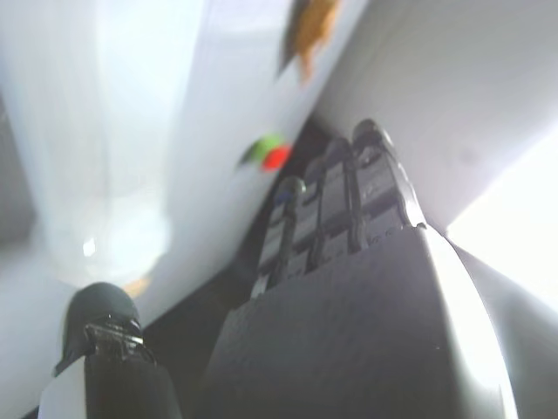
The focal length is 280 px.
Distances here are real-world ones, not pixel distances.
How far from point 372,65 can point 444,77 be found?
10.7 cm

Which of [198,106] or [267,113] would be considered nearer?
[198,106]

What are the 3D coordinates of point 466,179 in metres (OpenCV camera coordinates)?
(0.288, -0.064, 0.474)

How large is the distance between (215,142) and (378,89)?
0.301 m

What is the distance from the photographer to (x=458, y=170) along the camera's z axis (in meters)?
0.472

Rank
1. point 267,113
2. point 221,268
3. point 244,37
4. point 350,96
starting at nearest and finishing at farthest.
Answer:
point 244,37 → point 267,113 → point 350,96 → point 221,268

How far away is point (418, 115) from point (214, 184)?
13.18 inches

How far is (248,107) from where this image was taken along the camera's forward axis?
291 mm

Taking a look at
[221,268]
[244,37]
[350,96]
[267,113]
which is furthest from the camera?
[221,268]

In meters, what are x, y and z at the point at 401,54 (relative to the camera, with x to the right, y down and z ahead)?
(0.158, -0.242, 0.419)

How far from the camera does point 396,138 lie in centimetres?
48.3

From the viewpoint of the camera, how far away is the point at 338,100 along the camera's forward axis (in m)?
0.496

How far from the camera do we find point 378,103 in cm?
46.6

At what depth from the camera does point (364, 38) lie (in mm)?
428

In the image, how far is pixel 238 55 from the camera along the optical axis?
0.218 meters

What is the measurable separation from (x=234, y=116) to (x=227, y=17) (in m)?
0.107

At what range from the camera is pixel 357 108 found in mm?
485

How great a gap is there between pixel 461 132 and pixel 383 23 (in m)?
0.203

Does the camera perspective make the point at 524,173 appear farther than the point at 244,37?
Yes

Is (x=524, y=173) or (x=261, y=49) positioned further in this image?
(x=524, y=173)

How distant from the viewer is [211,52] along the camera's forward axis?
0.193 metres

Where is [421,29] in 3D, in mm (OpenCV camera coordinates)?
(178, -265, 394)

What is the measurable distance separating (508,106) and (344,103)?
242mm
